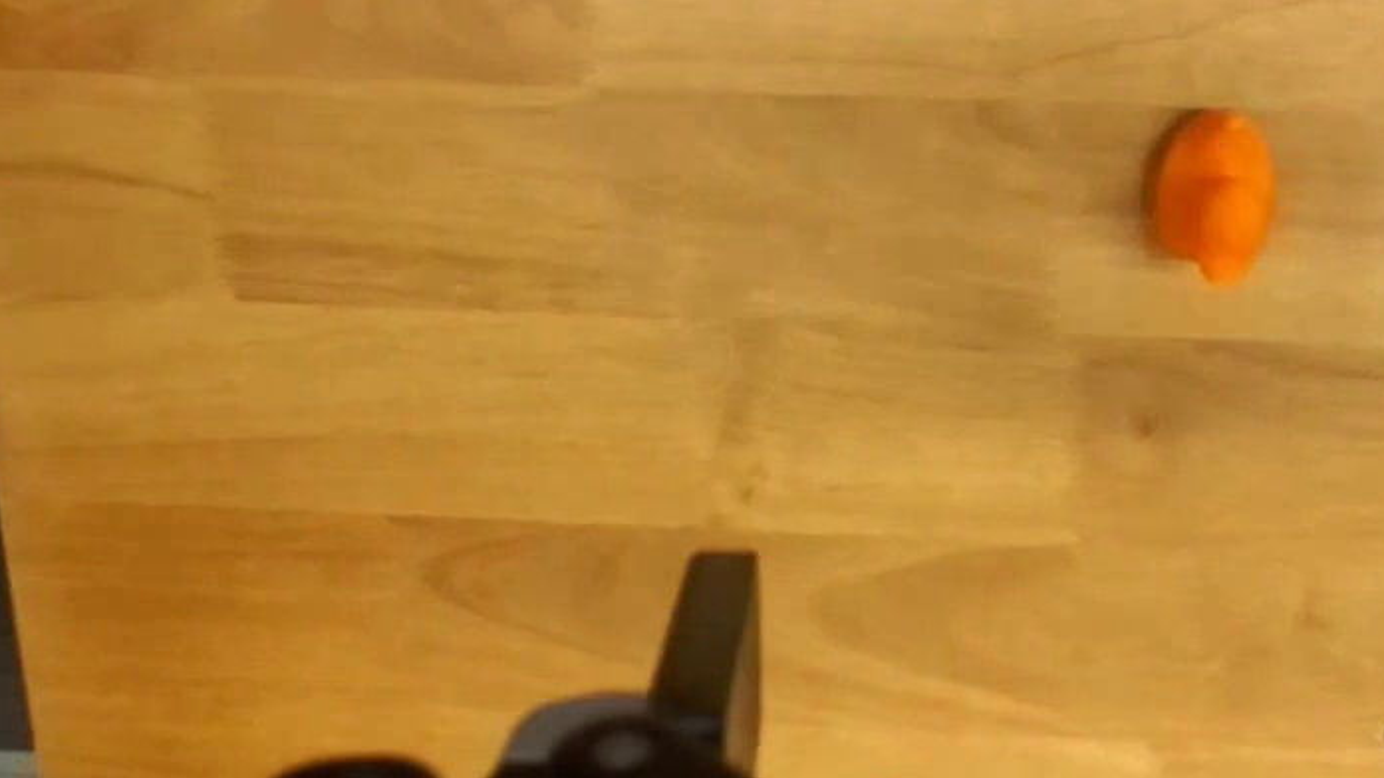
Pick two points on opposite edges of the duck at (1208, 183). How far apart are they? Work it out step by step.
Physical span ≈ 5.7 cm
Edges: (1208, 108), (1208, 282)
Span in pixels = 282 - 108 = 174 px
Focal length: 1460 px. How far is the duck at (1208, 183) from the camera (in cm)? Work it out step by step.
Distance from the camera = focal length · physical span / span in pixels = 1460 · 5.7 / 174 = 47.8 cm
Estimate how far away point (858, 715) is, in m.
0.561
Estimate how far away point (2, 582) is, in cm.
147.1
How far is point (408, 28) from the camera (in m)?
0.491
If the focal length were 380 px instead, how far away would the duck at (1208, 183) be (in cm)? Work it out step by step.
Distance from the camera = focal length · physical span / span in pixels = 380 · 5.7 / 174 = 12.4 cm
